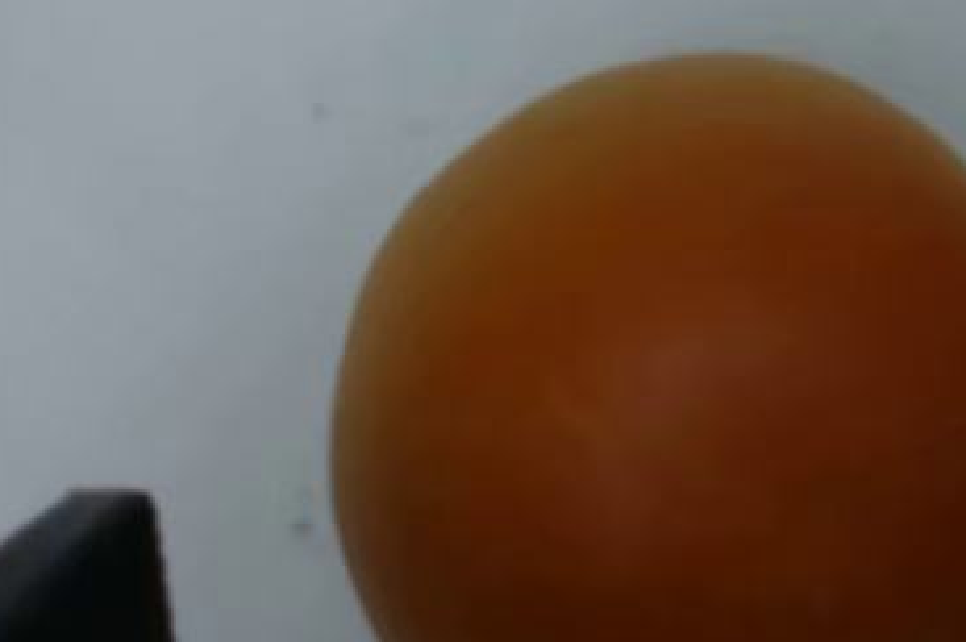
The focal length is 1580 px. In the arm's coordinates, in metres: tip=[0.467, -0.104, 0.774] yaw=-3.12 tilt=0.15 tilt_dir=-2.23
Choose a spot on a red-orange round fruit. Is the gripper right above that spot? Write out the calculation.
Red-orange round fruit: pixel (719, 409)
Spot straight below the gripper: (740, 562)
Offset right in the picture ~ -0.002 m
Offset up in the picture ~ 0.014 m
Picture right, in the arm's axes = (cos(yaw), sin(yaw)) = (cos(-3.12), sin(-3.12)) = (-1.000, -0.022)
Picture up, in the arm's axes = (-sin(yaw), cos(yaw)) = (0.022, -1.000)
Move = offset right * picture right + offset up * picture up = -0.002 * (-1.000, -0.022) + 0.014 * (0.022, -1.000) = (0.002, -0.014) m
New position = tip + move = (0.467, -0.104) + (0.002, -0.014) = (0.469, -0.118) m
Length of the move = sqrt(0.002**2 + (-0.014)**2) = 0.014 m
Lined up (within 0.02 m)? 0.014 < 0.02, so yes
